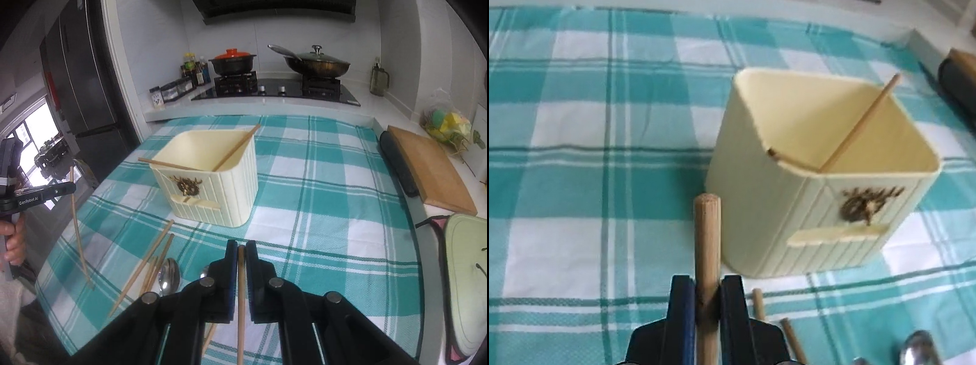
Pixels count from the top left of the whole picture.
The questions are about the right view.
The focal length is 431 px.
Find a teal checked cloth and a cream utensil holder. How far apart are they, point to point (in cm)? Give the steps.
Teal checked cloth: pixel (512, 206), depth ≈ 35.0 cm
Cream utensil holder: pixel (818, 220), depth ≈ 30.4 cm
Gap across the image ≈ 25.1 cm
Depth gap = 35.0 − 30.4 = 4.6 cm
Total distance = √(gap across the image² + depth gap²) = √(25.1² + 4.6²) = 25.5 cm
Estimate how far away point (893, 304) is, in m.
0.355
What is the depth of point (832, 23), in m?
0.740
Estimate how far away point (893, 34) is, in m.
0.772
